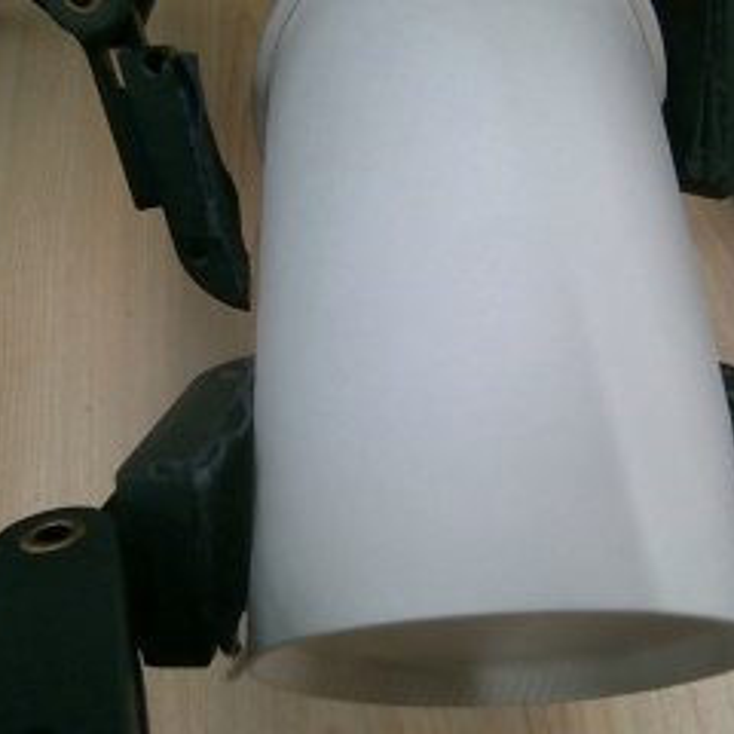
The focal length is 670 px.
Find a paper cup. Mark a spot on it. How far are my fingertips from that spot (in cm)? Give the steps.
Where the fingertips would meet: pixel (467, 405), depth ≈ 11.2 cm
Paper cup: pixel (509, 552), depth ≈ 5.6 cm
Ahead = object depth − fingertip depth = 5.6 − 11.2 = -5.6 cm
Right of the fingertips ≈ -0.1 cm
Down from the fingertips ≈ 0.9 cm
Distance = √(ahead² + right² + down²) = √((-5.6)² + (-0.1)² + 0.9²) = 5.7 cm
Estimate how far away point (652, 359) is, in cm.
6.6
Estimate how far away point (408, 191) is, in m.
0.069
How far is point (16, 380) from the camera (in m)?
0.211
